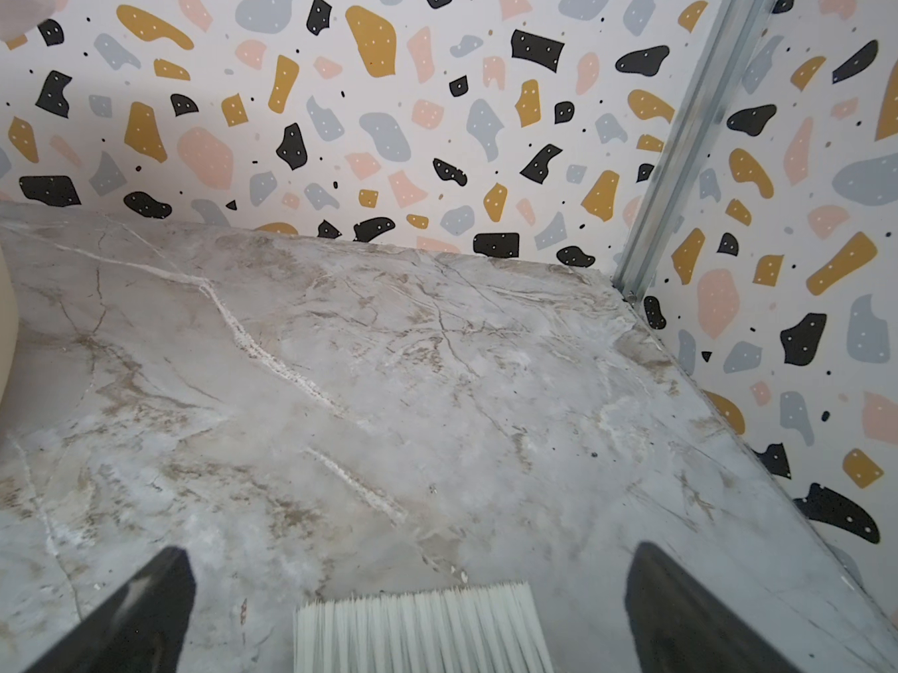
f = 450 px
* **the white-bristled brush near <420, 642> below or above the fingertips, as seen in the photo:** below
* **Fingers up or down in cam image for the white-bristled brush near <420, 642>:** down
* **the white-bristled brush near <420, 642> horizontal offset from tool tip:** 0.006m right
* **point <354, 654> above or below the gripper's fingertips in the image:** below
